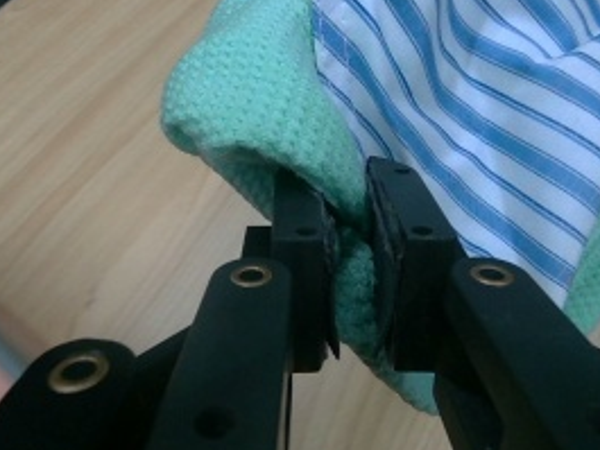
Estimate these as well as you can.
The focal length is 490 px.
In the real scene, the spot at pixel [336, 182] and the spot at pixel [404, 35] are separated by 4 cm, point to point.
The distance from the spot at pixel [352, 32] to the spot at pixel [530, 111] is 5 cm.
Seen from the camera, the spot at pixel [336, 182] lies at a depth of 9 cm.
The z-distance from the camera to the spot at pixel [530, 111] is 11 cm.
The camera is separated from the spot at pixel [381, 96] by 11 cm.
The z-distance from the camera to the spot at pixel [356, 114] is 10 cm.
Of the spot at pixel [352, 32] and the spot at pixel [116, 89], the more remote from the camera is the spot at pixel [116, 89].
